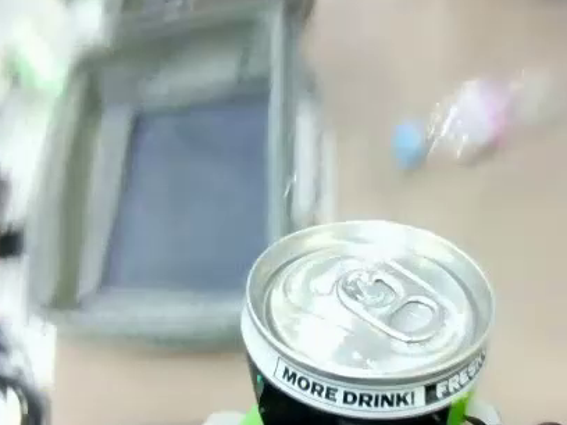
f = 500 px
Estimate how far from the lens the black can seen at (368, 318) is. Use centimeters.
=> It's roughly 10.0 cm from the lens.
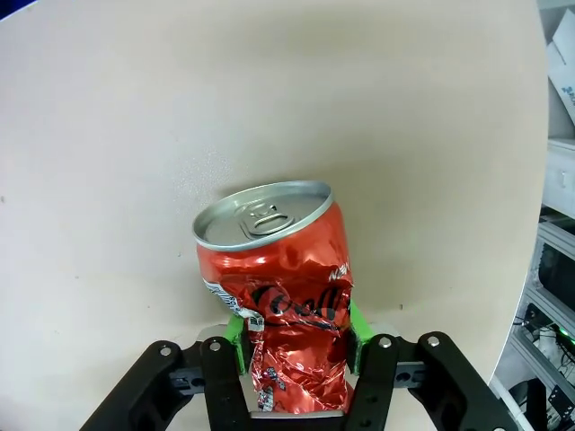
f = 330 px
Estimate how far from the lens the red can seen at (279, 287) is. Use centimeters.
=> It's roughly 10.9 cm from the lens.
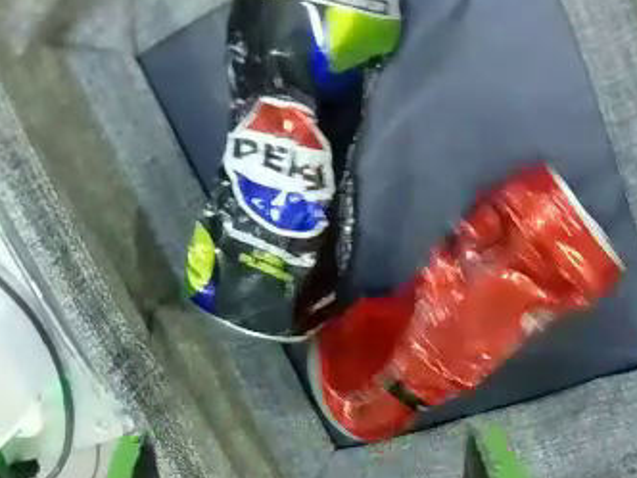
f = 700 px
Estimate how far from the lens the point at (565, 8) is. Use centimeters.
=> It's roughly 23.1 cm from the lens.
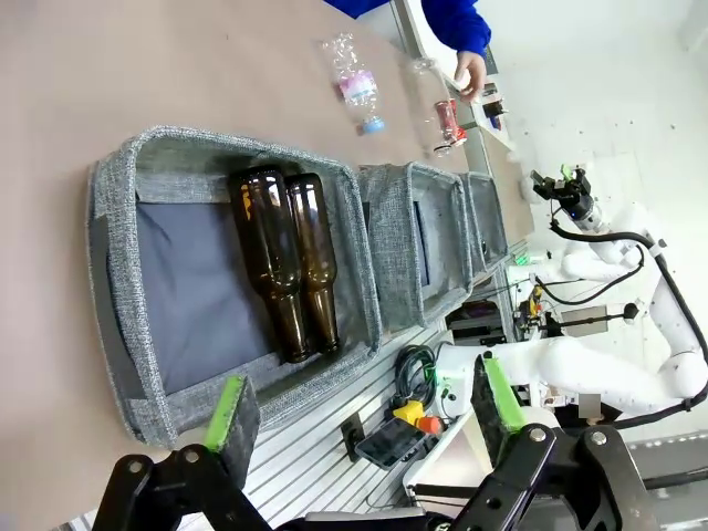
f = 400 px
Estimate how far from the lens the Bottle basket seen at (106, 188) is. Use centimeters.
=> It's roughly 23.4 cm from the lens.
